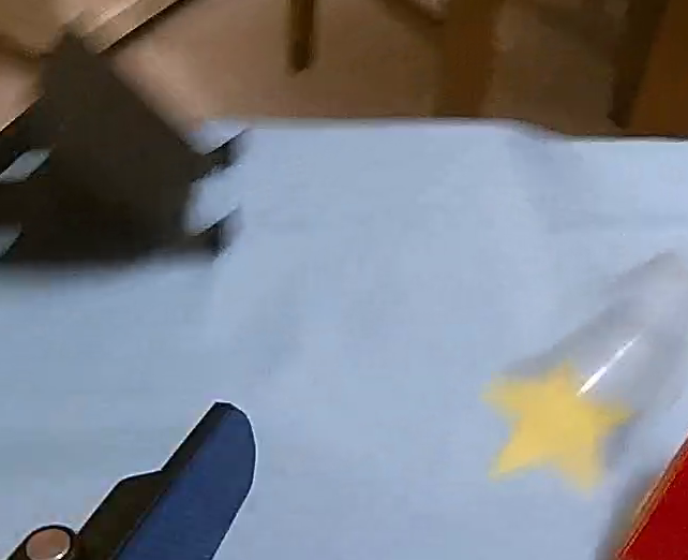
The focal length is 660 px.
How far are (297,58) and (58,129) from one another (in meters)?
0.923

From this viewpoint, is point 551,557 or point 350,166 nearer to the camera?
point 551,557

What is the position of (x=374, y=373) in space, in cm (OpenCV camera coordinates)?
(1.0, 3.2, 22.5)

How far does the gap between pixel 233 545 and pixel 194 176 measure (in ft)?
0.498

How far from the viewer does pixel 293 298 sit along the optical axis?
0.803 ft

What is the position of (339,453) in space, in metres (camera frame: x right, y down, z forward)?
(-0.003, 0.055, 0.207)

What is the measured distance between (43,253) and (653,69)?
807 mm

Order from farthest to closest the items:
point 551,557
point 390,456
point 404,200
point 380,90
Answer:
point 380,90 → point 404,200 → point 390,456 → point 551,557

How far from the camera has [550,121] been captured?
1.006 m

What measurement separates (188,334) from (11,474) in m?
0.085

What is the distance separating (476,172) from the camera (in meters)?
0.283

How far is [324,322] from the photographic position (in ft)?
0.782

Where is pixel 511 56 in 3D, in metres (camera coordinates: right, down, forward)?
(0.296, -0.409, 1.123)

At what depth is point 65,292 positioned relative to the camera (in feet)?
0.814

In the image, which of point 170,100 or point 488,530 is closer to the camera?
point 488,530

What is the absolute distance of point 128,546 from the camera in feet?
0.253

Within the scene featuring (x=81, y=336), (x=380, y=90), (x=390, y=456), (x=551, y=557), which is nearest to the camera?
(x=551, y=557)

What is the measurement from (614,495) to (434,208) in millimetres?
136

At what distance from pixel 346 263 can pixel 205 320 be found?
5.9 cm

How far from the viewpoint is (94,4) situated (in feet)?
3.449

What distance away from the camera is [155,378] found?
8.88 inches

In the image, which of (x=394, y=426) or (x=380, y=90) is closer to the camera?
(x=394, y=426)

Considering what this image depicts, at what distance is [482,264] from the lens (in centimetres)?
25.2
